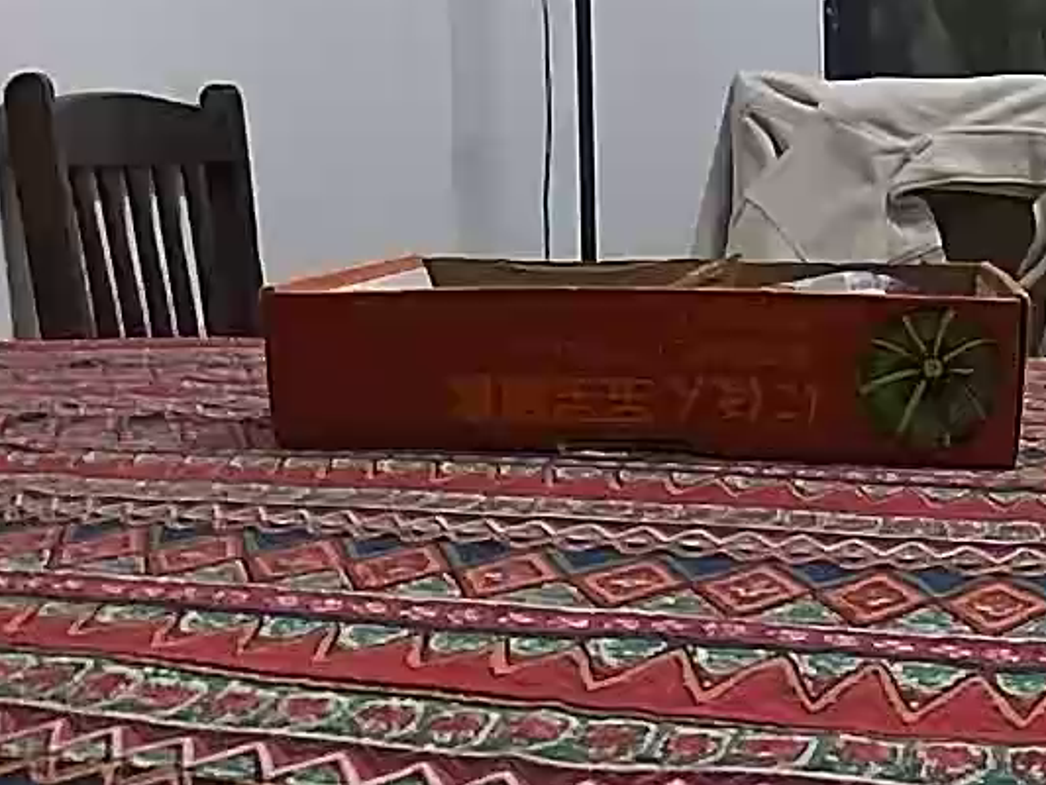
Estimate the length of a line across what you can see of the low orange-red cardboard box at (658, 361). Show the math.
True span ≈ 32.9 cm
Edge pixels: (263, 355), (1026, 368)
Span in the image = √((1026 - 263)² + (368 - 355)²) = 763 px
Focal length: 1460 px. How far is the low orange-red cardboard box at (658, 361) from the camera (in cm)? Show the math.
Distance from the camera = focal length · true span / span in the image = 1460 · 32.9 / 763 = 63.0 cm
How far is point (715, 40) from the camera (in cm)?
214.4
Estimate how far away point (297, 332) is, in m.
0.640
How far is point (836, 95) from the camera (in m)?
1.523
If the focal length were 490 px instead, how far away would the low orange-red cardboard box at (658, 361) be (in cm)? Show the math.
Distance from the camera = focal length · true span / span in the image = 490 · 32.9 / 763 = 21.1 cm
